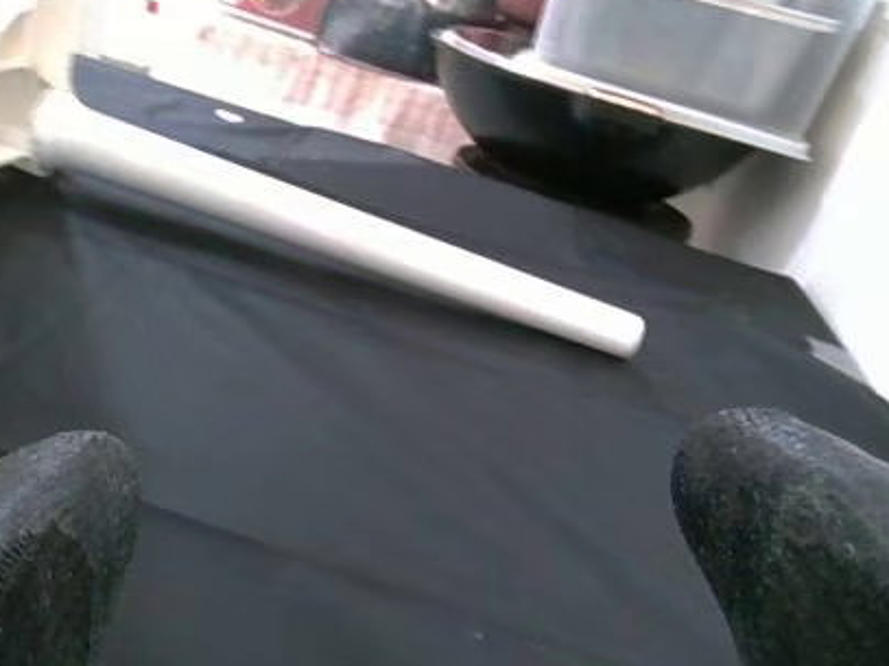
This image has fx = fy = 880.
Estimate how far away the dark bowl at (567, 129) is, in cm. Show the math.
Actual size: about 28.2 cm
Edge pixels: (438, 65), (687, 188)
Size in the image = sqrt((687 - 438)^2 + (188 - 65)^2) = 278 px
Depth = focal length * actual size / size in the image = 880 * 28.2 / 278 = 89.3 cm
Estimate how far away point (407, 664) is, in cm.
28.5
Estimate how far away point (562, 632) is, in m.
0.313
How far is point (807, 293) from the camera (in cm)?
70.2
